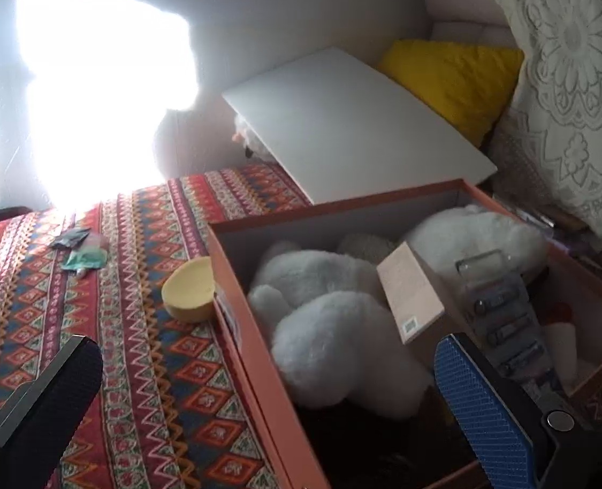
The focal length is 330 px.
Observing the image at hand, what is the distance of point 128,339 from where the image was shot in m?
0.34

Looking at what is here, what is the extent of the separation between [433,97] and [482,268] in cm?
36.5

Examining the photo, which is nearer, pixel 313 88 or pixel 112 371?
pixel 112 371

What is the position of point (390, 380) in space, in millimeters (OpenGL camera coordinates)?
(64, -97, -224)

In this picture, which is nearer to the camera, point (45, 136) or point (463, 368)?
point (463, 368)

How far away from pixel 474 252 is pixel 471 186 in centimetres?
13.2

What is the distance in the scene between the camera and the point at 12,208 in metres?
0.54

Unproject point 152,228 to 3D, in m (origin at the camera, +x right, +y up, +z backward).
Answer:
(-0.225, 0.022, -0.486)

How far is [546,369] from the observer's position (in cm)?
20.7

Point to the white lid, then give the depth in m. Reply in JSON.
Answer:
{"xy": [352, 124], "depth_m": 0.520}

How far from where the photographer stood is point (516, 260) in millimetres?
271

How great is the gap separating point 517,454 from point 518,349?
21.2cm

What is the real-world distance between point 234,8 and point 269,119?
0.831ft

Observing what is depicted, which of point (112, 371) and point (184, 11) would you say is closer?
point (112, 371)

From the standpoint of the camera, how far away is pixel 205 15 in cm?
52.6

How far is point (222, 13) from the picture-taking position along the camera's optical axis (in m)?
0.54

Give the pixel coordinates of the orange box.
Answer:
(272, 397)

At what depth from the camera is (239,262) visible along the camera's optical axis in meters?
0.35

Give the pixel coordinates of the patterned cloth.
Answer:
[4, 312]

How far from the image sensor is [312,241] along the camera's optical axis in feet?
1.21
